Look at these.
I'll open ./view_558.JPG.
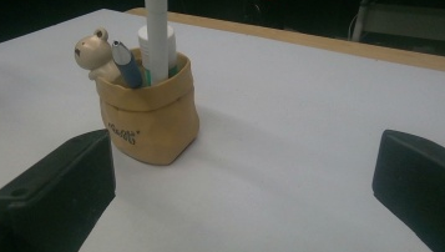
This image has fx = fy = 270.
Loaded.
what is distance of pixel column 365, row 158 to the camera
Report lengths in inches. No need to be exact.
9 inches
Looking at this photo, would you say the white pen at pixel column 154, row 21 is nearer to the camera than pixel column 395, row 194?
no
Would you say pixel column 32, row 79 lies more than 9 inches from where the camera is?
yes
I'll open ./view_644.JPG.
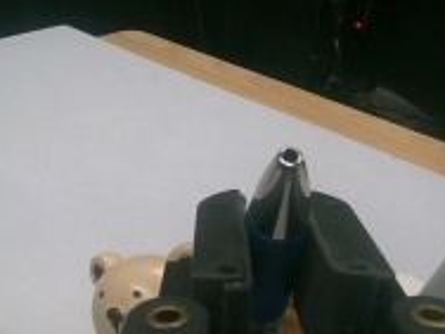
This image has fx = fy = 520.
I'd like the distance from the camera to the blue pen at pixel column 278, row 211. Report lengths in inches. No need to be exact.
4 inches
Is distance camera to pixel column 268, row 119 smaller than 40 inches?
yes
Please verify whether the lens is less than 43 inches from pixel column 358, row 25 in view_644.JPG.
no
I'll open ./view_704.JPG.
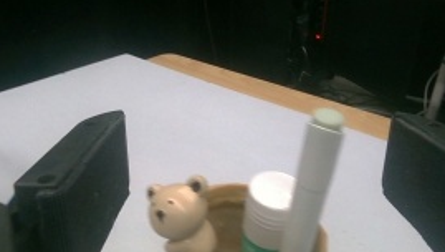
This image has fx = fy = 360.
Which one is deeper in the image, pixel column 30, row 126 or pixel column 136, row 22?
pixel column 136, row 22
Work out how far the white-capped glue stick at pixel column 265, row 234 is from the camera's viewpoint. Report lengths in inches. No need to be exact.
6 inches
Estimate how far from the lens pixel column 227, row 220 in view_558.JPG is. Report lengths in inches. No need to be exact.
7 inches
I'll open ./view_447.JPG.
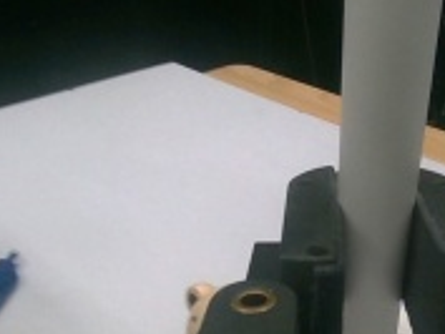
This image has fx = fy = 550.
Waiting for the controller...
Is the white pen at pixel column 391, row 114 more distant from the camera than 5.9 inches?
no
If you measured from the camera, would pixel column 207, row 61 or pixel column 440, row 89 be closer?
pixel column 207, row 61
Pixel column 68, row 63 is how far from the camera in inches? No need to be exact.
46 inches
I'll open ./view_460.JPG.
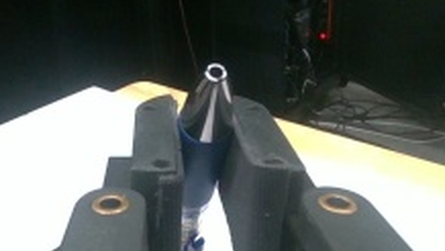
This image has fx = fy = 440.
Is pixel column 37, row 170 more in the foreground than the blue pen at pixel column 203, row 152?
no
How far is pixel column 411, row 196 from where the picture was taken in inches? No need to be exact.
17 inches
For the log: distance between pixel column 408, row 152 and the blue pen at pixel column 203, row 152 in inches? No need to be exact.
74 inches
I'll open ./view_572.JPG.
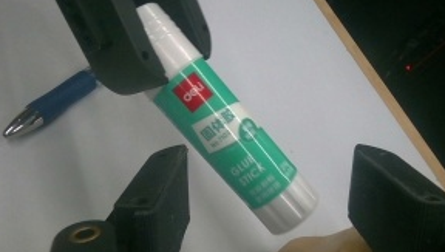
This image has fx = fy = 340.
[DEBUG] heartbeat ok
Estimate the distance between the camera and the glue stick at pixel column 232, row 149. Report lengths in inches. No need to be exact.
4 inches
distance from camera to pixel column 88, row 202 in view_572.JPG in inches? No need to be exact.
6 inches
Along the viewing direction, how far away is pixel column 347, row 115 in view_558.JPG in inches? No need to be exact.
11 inches
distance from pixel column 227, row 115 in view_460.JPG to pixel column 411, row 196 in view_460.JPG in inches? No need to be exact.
15 inches
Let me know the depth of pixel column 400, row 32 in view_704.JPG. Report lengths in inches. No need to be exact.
65 inches
